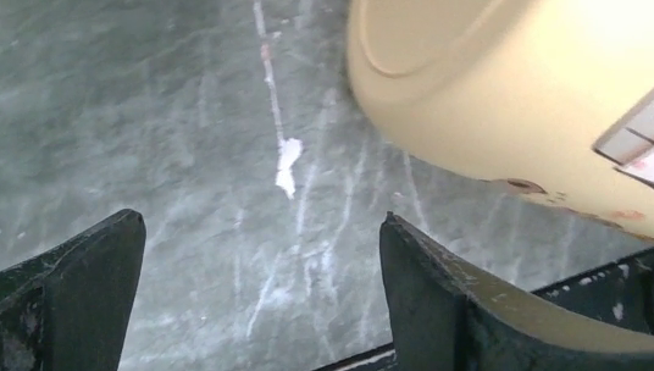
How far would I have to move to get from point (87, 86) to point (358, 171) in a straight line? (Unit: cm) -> 15.8 cm.
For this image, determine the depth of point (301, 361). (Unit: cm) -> 31.0 cm.
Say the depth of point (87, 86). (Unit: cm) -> 24.9 cm.
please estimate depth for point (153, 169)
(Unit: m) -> 0.266 m.
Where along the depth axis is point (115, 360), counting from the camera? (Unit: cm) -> 12.0 cm.
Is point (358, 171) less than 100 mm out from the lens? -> No.
